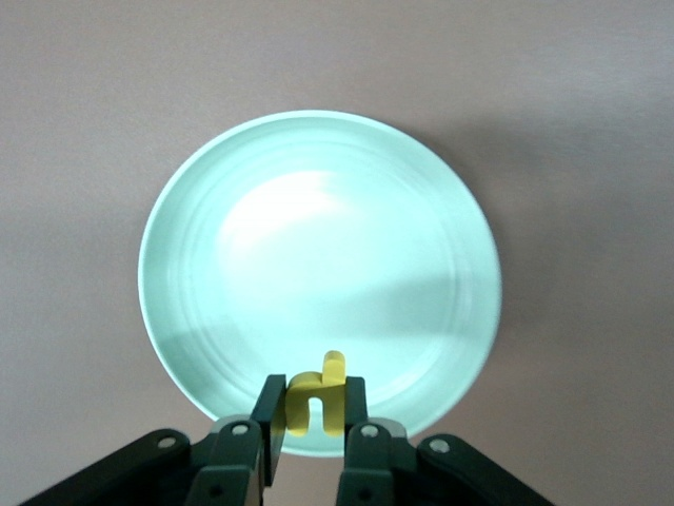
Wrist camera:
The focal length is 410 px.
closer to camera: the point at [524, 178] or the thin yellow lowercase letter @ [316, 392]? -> the thin yellow lowercase letter @ [316, 392]
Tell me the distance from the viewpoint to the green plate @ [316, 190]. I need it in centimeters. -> 23.1 centimeters
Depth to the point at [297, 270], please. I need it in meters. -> 0.243 meters
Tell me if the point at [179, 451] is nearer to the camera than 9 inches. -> yes
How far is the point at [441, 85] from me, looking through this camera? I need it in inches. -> 8.6 inches
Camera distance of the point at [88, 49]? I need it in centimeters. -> 22.5 centimeters
